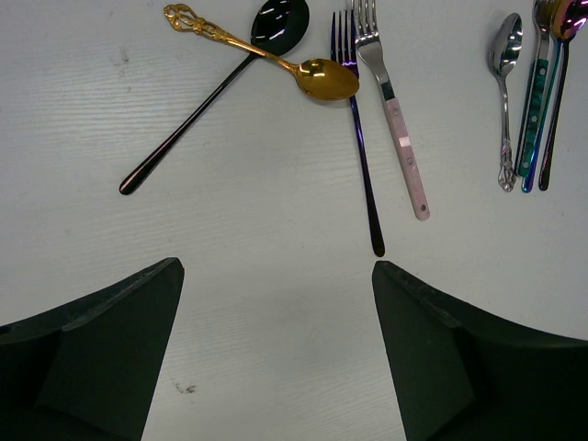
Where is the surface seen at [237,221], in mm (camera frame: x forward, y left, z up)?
(303, 44, 4)

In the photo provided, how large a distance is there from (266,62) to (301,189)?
0.360 ft

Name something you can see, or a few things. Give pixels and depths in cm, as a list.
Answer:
- tabletop (275,239): 31.1 cm
- gold spoon (322,78): 29.2 cm
- black spoon (220,88): 28.8 cm

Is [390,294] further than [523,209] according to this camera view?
No

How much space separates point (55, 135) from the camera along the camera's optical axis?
26.6 centimetres

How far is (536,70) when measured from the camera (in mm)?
347

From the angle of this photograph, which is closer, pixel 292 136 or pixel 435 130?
pixel 292 136

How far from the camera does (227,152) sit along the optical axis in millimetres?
296

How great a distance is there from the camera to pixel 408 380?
0.353ft

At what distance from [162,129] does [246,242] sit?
113mm

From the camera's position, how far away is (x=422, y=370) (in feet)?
0.316

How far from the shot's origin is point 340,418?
34.0 cm

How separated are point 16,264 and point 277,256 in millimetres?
201

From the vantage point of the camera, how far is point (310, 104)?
1.010 feet

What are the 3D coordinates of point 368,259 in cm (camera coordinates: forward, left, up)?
(33.3, -7.3, -3.1)

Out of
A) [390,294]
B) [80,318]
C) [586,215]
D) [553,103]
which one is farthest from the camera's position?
[586,215]

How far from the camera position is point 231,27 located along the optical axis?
0.287 metres

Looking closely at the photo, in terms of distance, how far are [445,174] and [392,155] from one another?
5.8 cm
